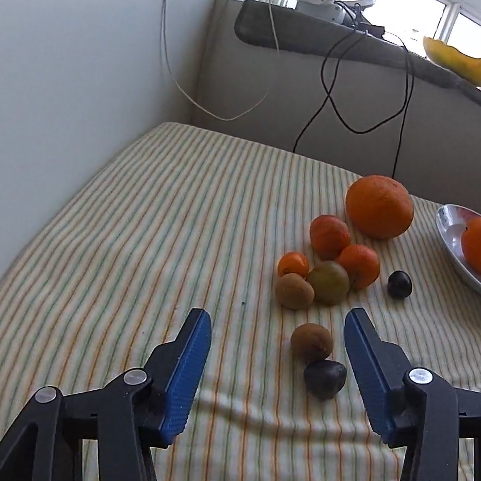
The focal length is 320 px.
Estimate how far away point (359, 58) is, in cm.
47.4
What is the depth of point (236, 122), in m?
0.568
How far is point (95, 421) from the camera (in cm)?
6.1
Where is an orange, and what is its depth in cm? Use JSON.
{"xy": [377, 204], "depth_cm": 28.6}
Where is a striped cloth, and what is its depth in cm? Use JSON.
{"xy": [188, 220], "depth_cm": 26.6}
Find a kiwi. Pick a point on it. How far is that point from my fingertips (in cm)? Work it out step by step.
Where the fingertips would meet: pixel (277, 316), depth ≈ 13.1 cm
Kiwi: pixel (291, 290), depth ≈ 21.3 cm
Ahead = object depth - fingertip depth = 21.3 - 13.1 = 8.2 cm
Right of the fingertips ≈ 0.9 cm
Down from the fingertips ≈ 0.4 cm
Total distance = √(ahead² + right² + down²) = √(8.2² + 0.9² + 0.4²) = 8.3 cm
